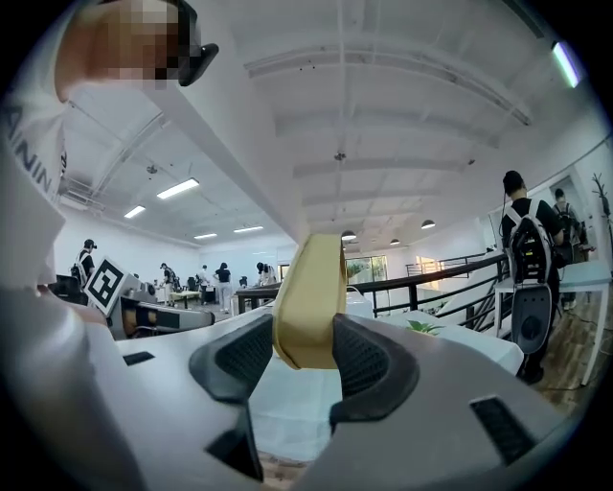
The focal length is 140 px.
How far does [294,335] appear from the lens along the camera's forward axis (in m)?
0.097

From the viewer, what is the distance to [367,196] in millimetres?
3812

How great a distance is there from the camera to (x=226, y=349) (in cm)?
5.8

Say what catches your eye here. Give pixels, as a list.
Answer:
- container (309, 301)
